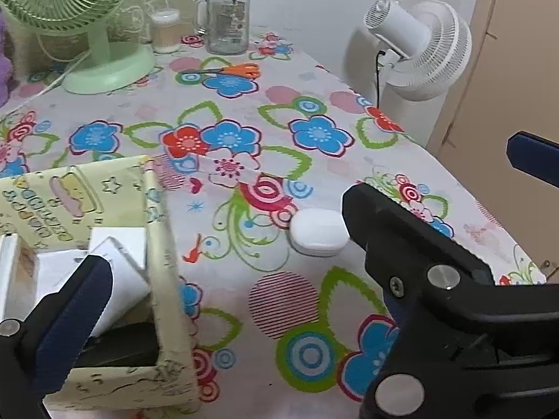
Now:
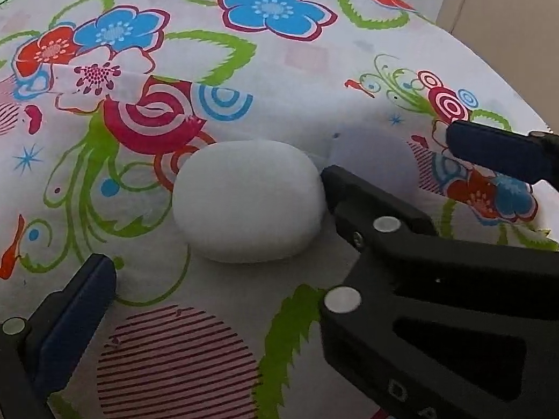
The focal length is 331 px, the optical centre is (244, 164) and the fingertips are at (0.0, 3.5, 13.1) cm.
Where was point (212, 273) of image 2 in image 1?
[299, 259]
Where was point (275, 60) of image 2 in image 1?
[322, 168]
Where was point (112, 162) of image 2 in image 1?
[248, 213]
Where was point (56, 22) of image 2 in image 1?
[183, 121]
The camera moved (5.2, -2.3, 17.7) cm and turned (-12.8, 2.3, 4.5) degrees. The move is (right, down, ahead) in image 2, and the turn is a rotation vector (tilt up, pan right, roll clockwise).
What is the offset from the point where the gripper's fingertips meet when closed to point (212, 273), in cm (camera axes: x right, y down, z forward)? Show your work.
Match in image 1: (299, 259)
Lens distortion: small
Corrected for the turn = (299, 259) rotated by (12.8, -2.3, -4.5) degrees = (288, 178)
Shift in y = 178 - 273 = -95 px
Pixels from centre = 178 - 164 = 14 px
Depth = (focal length * move down - pixels from centre * move ahead) / shift = (331 * (-2.3) - 14 * 17.7) / (-95) = (-761.3 - 247.8) / (-95) = -1009.1 / (-95) = 10.6 cm
Right of the camera ~ -1.1 cm
Down from the camera ~ 3.7 cm
Offset = (right, down, depth) - fingertips = (-1.1, 3.7, 10.6) - (0.0, 3.5, 13.1) = (-1.1, 0.2, -2.5) cm
Is that point where the fingertips would close? yes
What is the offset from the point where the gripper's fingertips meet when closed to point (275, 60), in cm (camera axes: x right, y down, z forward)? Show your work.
Match in image 1: (322, 168)
Lens distortion: too large to triangulate
Estimated depth ~ 18.3 cm
Right of the camera ~ 1.7 cm
Down from the camera ~ -6.0 cm
Offset = (right, down, depth) - fingertips = (1.7, -6.0, 18.3) - (0.0, 3.5, 13.1) = (1.7, -9.5, 5.2) cm
Is that point where the fingertips would close? no
